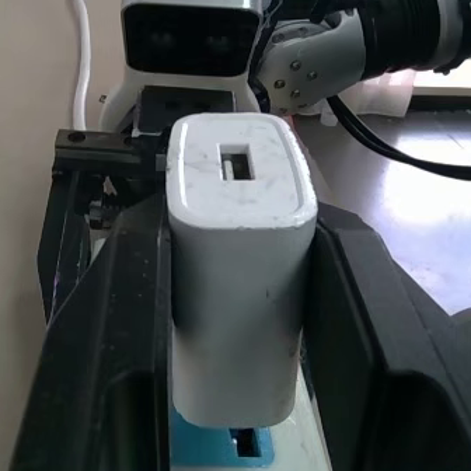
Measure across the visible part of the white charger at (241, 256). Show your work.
True span ≈ 5.8 cm
Edges: (241, 114), (241, 426)
Span in the image = 426 - 114 = 312 px
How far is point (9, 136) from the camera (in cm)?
31.2
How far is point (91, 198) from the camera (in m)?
0.19
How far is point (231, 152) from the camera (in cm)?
9.8
